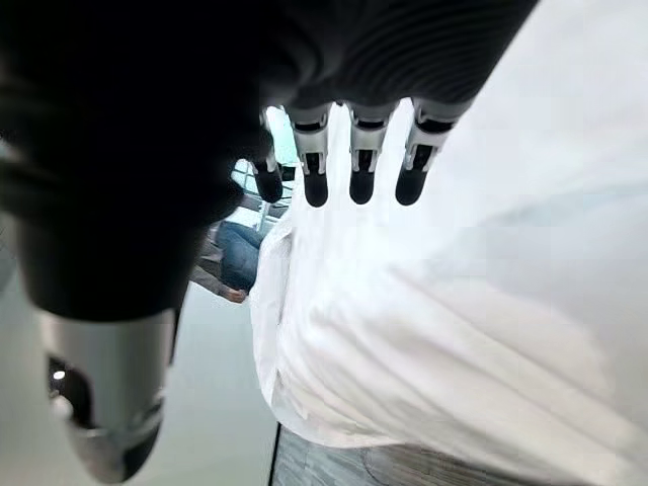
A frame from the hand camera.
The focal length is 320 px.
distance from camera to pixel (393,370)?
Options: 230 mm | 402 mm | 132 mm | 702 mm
230 mm
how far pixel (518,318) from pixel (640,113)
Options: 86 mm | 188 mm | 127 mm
86 mm
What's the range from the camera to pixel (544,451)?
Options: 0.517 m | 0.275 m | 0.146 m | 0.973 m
0.146 m
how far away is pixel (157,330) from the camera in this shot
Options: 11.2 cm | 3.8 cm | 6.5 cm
6.5 cm
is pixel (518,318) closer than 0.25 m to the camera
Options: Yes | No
Yes
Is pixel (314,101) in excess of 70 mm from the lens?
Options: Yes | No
Yes
